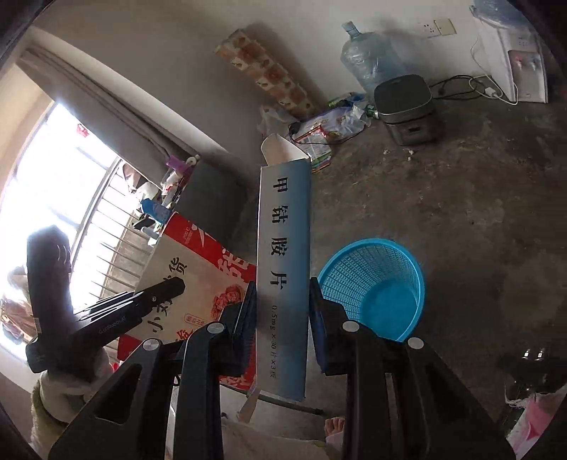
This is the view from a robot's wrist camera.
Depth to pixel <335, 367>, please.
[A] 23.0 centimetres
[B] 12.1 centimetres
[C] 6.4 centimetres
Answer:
C
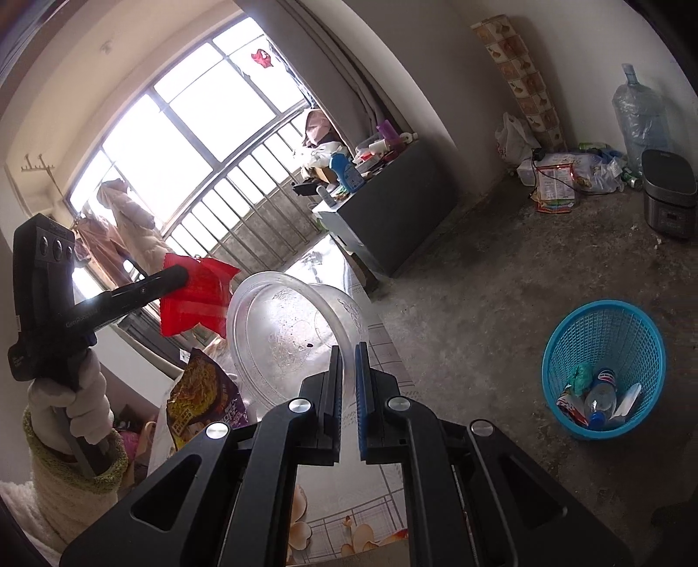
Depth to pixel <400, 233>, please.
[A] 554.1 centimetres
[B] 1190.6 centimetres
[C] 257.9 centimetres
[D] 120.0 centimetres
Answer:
D
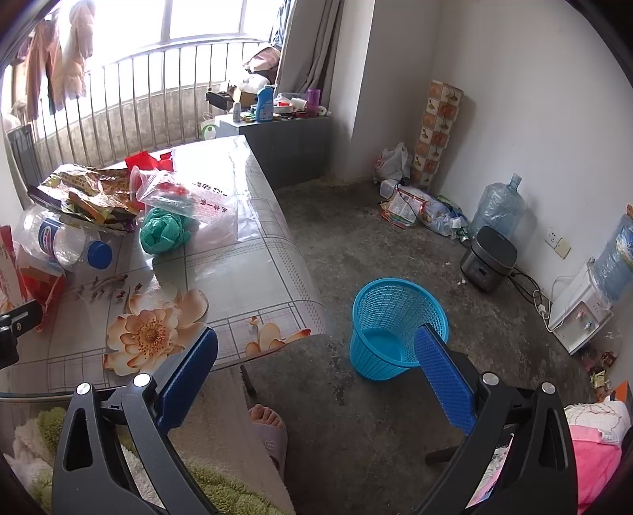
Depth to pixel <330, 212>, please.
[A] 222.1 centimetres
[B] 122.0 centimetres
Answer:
B
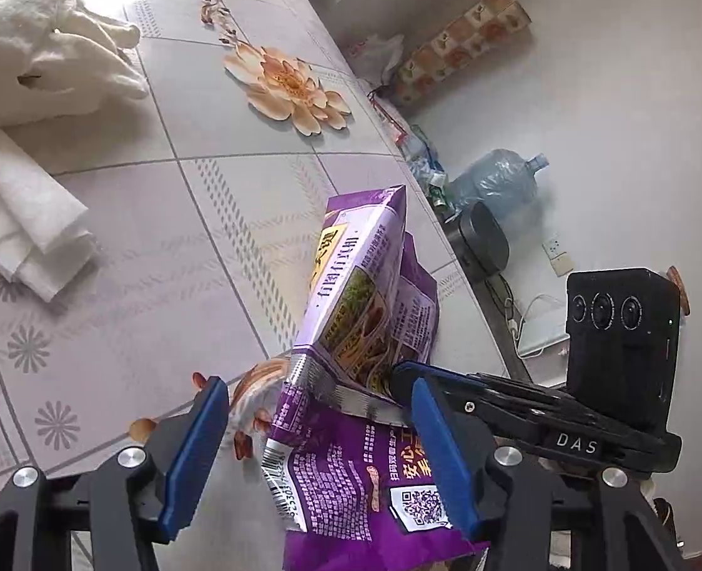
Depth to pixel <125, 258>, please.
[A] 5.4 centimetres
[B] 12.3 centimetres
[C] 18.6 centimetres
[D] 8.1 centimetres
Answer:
B
